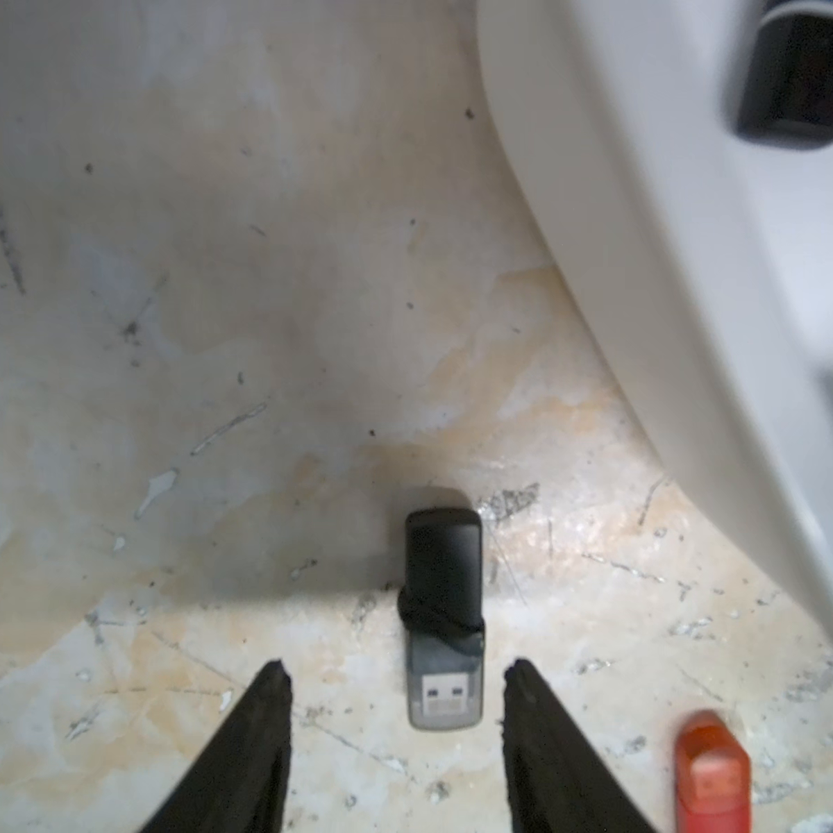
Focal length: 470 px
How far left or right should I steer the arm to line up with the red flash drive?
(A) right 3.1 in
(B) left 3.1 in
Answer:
(A)
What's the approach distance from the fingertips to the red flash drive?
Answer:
0.4 in.
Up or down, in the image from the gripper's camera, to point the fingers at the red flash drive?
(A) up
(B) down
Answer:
(B)
